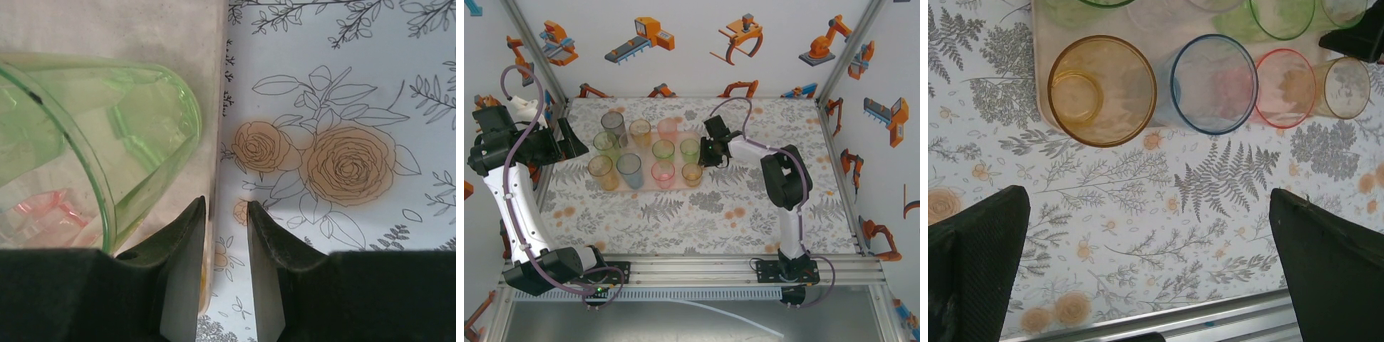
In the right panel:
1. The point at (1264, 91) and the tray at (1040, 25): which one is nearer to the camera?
the tray at (1040, 25)
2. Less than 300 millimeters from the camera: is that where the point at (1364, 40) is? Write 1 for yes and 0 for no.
0
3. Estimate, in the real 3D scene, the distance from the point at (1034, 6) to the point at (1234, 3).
201 millimeters
